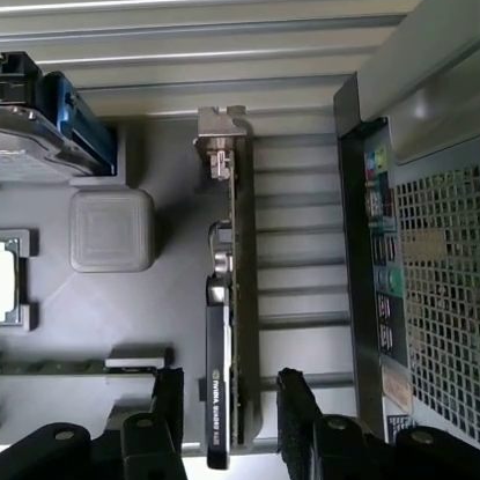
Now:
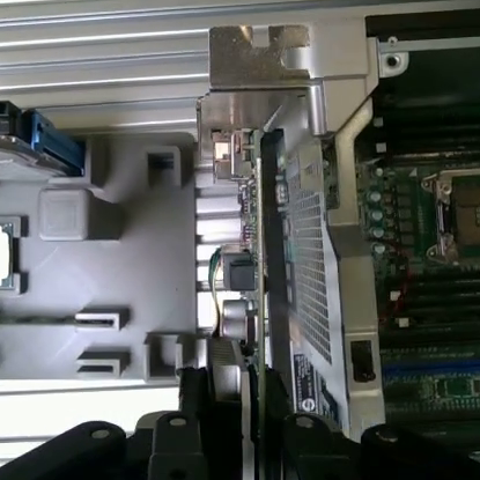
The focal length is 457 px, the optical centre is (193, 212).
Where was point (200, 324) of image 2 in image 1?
[264, 371]
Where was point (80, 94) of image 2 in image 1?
[105, 72]
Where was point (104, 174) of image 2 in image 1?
[139, 173]
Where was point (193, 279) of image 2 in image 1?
[255, 313]
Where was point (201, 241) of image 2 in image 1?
[264, 264]
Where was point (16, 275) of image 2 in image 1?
[24, 307]
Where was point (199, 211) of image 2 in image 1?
[259, 225]
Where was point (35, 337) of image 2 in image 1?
[49, 390]
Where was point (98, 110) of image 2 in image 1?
[129, 93]
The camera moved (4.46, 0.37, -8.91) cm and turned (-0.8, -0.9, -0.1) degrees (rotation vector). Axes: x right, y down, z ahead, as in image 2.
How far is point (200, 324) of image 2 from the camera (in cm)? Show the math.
In image 1: (264, 371)
Lens distortion: small
With the camera's turn undone = (264, 371) rotated by (0.8, 0.9, 0.1) degrees = (271, 364)
Parallax in x = 271 - 200 = 71 px
Pixels from centre = 271 - 193 = 78 px
Depth = (focal length * move right - pixels from centre * move ahead) / parallax = (457 * 4.46 - 78 * (-8.91)) / 71 = (2038.22 - (-694.98)) / 71 = 2733.2 / 71 = 38.5 cm
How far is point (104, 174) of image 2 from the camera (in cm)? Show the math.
In image 1: (139, 173)
Lens distortion: small
With the camera's turn undone = (139, 173) rotated by (0.8, 0.9, 0.1) degrees = (146, 167)
Parallax in x = 146 - 104 = 42 px
Pixels from centre = 146 - 193 = -47 px
Depth = (focal length * move right - pixels from centre * move ahead) / parallax = (457 * 4.46 - (-47) * (-8.91)) / 42 = (2038.22 - 418.77) / 42 = 1619.45 / 42 = 38.6 cm
